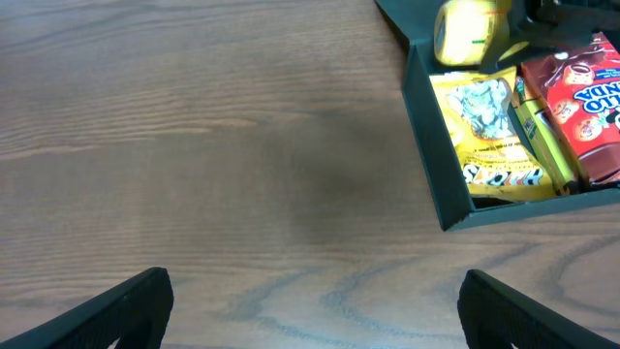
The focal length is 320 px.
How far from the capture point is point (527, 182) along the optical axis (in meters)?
0.305

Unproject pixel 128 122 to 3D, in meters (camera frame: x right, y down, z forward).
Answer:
(-0.253, -0.072, 0.429)

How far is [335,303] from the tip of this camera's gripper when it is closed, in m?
0.245

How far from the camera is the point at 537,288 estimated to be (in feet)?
0.986

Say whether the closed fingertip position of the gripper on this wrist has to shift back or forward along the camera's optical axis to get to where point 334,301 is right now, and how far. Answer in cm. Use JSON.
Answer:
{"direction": "forward", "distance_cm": 22.5}

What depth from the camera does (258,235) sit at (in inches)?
13.88

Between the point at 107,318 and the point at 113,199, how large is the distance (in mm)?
383

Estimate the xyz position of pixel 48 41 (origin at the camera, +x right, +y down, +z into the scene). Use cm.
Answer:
(-42.6, -21.7, 50.2)

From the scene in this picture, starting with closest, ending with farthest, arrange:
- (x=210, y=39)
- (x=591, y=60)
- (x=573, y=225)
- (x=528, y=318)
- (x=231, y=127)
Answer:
(x=528, y=318)
(x=591, y=60)
(x=573, y=225)
(x=231, y=127)
(x=210, y=39)

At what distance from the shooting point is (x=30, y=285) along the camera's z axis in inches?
14.50

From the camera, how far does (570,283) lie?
0.298 metres

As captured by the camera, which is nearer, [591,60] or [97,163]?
[591,60]

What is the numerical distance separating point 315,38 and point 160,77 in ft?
0.748

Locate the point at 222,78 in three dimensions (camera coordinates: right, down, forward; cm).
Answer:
(-12.5, -13.4, 43.3)

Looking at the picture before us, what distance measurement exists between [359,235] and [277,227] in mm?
91

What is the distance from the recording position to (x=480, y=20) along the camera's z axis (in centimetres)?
25.8

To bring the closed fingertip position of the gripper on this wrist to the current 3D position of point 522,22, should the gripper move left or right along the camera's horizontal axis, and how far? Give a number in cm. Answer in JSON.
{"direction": "right", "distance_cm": 15.0}

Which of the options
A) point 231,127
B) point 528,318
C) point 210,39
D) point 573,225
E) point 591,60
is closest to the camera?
point 528,318

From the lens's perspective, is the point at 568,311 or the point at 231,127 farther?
the point at 231,127

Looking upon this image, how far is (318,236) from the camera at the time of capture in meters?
0.344

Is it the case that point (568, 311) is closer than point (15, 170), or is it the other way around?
point (568, 311)

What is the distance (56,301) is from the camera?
35.7 centimetres

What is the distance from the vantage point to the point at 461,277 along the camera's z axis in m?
0.312

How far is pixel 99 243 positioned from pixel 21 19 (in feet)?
1.459

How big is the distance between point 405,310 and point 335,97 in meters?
0.257

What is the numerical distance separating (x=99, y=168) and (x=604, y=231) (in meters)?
0.583

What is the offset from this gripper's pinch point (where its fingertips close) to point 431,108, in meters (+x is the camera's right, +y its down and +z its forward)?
(0.115, -0.099, 0.208)
